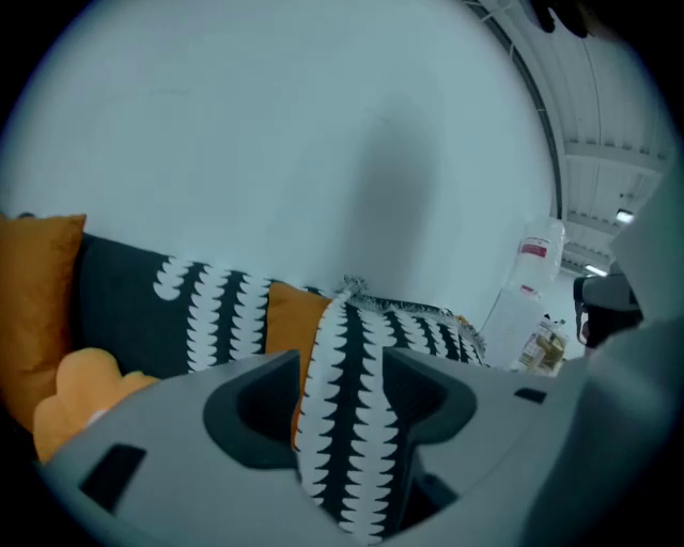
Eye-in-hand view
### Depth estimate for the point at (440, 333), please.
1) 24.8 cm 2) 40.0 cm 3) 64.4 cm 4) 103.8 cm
1) 24.8 cm

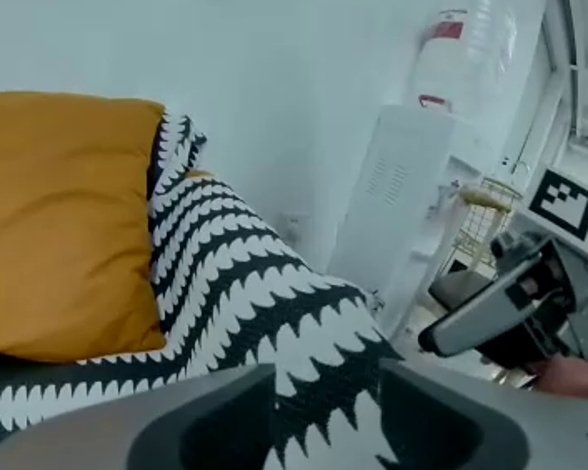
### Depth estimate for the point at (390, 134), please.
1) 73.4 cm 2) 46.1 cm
1) 73.4 cm

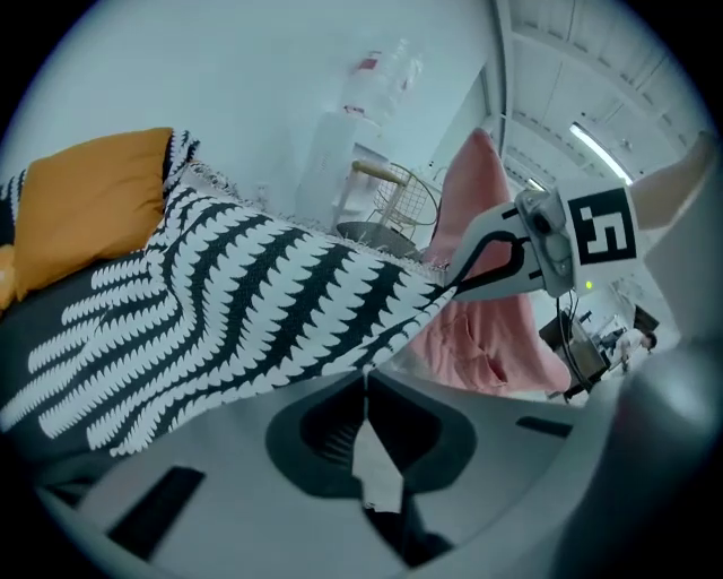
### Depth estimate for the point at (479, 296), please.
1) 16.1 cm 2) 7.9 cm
1) 16.1 cm

